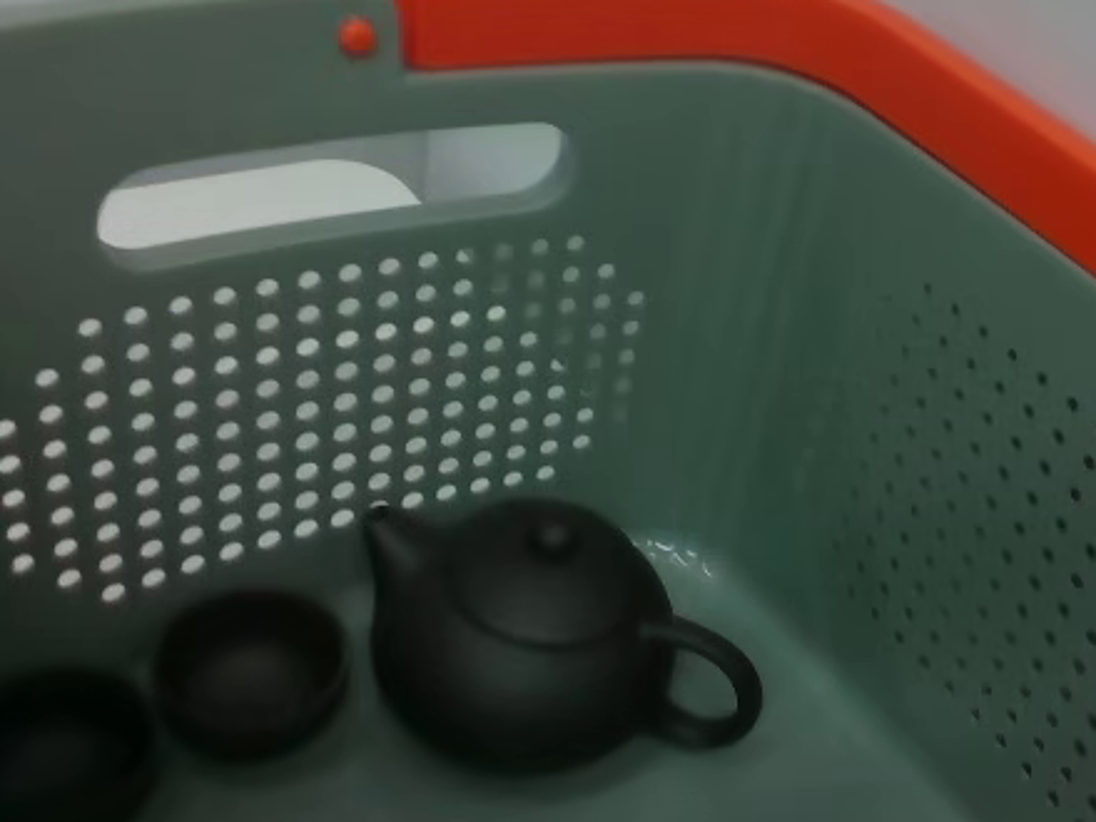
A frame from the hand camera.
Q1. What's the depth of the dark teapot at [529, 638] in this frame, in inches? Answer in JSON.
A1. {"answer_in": 14.9}

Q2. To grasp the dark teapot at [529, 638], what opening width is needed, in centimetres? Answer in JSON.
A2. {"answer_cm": 8.6}

